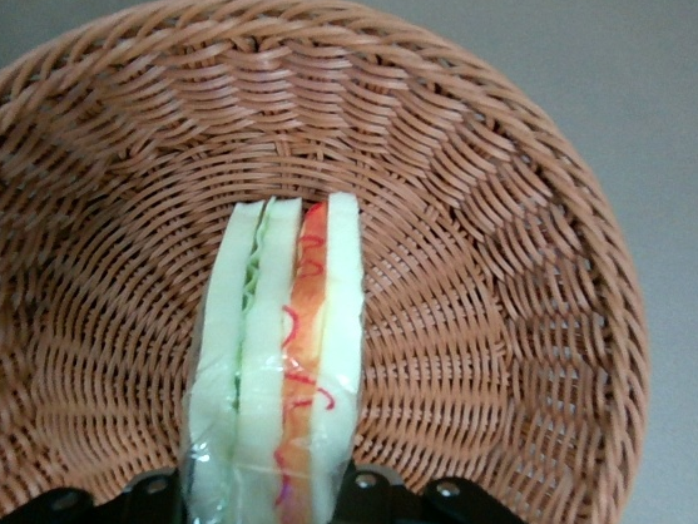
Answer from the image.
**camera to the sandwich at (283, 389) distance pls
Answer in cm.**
It's roughly 13.1 cm from the lens.

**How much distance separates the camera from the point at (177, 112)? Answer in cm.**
Approximately 19.3 cm.

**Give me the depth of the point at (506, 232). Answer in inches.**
Maybe 8.0 in.

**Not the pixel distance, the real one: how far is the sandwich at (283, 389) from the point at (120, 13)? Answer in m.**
approx 0.135 m

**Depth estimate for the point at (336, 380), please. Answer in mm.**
About 135 mm from the camera.

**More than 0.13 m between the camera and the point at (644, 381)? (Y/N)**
Y

